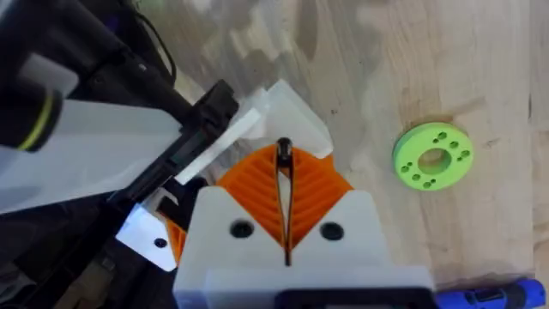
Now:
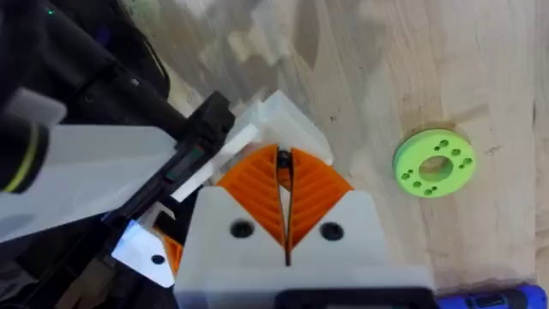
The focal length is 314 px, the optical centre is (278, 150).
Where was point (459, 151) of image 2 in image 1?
[457, 144]
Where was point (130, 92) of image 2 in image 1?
[138, 76]
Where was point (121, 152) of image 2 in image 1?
[132, 127]
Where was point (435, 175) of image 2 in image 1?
[434, 168]
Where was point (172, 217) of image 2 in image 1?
[175, 203]
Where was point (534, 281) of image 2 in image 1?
[533, 276]
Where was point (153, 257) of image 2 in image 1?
[156, 241]
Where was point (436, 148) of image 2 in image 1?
[434, 141]
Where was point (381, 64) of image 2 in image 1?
[380, 58]
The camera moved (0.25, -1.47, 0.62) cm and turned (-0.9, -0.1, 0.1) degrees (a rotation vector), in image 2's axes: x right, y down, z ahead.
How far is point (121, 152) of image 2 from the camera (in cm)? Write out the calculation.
In image 1: (132, 127)
Lens distortion: small
Without the rotation = (132, 127) rotated by (0.9, 0.1, -0.1) degrees = (132, 122)
Disparity in y = 122 - 152 = -30 px
Pixels from centre = 122 - 150 = -28 px
Depth = (focal length * move down - pixels from centre * move ahead) / disparity = (314 * (-1.47) - (-28) * 0.62) / (-30) = (-461.58 - (-17.36)) / (-30) = -444.22 / (-30) = 14.8 cm
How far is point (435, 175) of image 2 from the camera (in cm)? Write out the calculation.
In image 1: (434, 168)
Lens distortion: small
Without the rotation = (434, 168) rotated by (0.9, 0.1, -0.1) degrees = (435, 163)
Disparity in y = 163 - 175 = -12 px
Pixels from centre = 163 - 150 = 13 px
Depth = (focal length * move down - pixels from centre * move ahead) / disparity = (314 * (-1.47) - 13 * 0.62) / (-12) = (-461.58 - 8.06) / (-12) = -469.64 / (-12) = 39.1 cm
